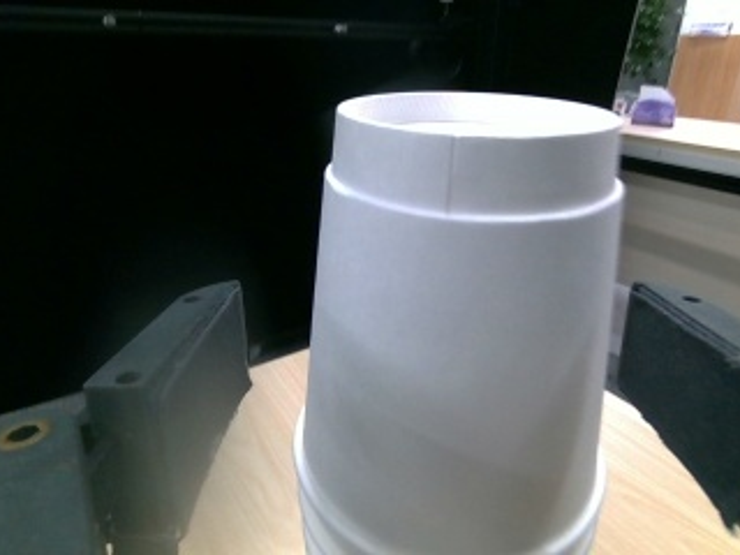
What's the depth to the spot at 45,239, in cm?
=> 109.5
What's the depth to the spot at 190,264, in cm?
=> 126.8
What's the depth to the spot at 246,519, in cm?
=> 39.7
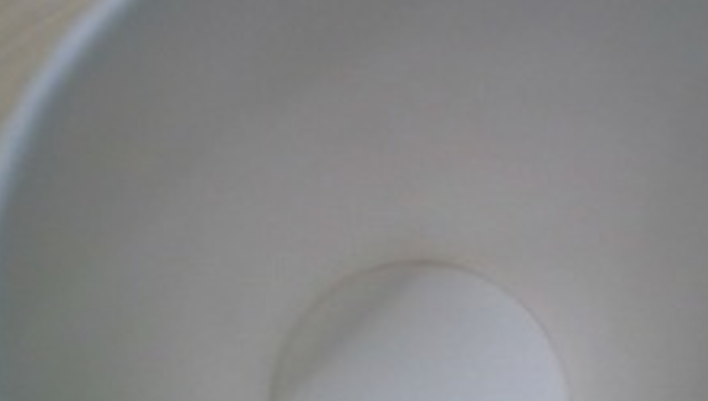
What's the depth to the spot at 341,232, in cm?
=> 12.3
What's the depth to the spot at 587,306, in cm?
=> 11.5
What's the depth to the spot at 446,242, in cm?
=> 13.4
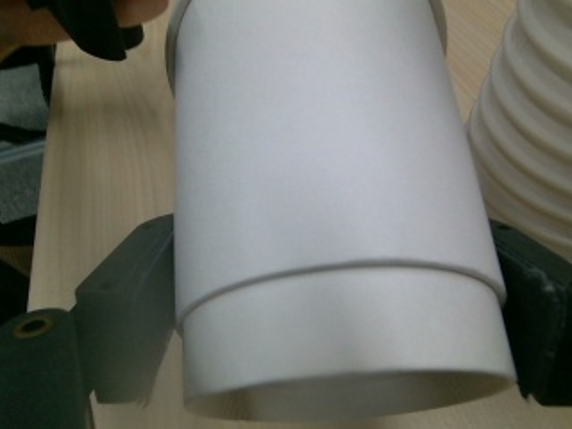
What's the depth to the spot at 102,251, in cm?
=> 18.9
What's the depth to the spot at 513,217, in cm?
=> 14.4
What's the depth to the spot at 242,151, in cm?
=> 6.4
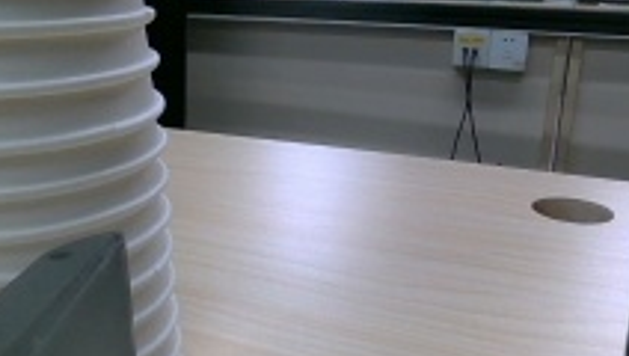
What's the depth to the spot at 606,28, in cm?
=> 139.4
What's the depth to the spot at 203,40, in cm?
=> 180.3
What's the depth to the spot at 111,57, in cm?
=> 17.2
